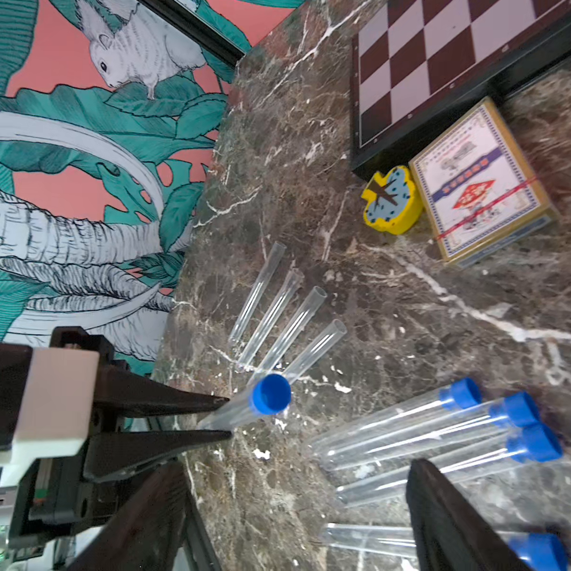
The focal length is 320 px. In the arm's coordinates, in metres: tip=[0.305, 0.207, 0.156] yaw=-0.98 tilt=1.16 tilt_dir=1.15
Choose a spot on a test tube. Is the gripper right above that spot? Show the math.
Test tube: pixel (496, 455)
Spot straight below the gripper: (492, 467)
Error right in the image: about 0.003 m
Error up in the image: about 0.005 m
Image right, in the arm's axes = (cos(yaw), sin(yaw)) = (cos(-0.98), sin(-0.98)) = (0.557, -0.830)
Image up, in the arm's axes = (-sin(yaw), cos(yaw)) = (0.830, 0.557)
Move = error right * image right + error up * image up = 0.003 * (0.557, -0.830) + 0.005 * (0.830, 0.557) = (0.006, 0.000) m
New position = tip + move = (0.305, 0.207) + (0.006, 0.000) = (0.311, 0.207) m
Length of the move = sqrt(0.006^2 + 0.000^2) = 0.006 m
Lined up (within 0.02 m)? 0.006 < 0.02, so yes
